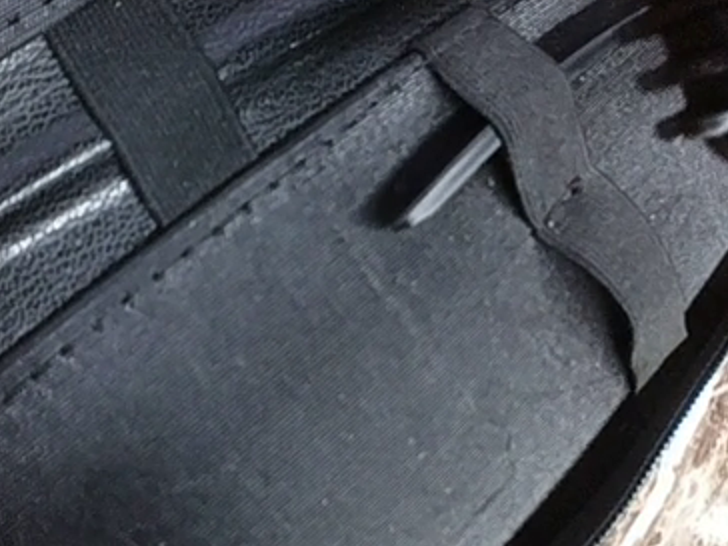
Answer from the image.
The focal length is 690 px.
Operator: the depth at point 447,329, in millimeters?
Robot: 106 mm
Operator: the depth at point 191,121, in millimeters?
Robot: 89 mm
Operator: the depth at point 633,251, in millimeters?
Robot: 119 mm
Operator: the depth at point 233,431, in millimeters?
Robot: 90 mm
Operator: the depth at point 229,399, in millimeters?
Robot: 90 mm
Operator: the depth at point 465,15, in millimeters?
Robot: 109 mm
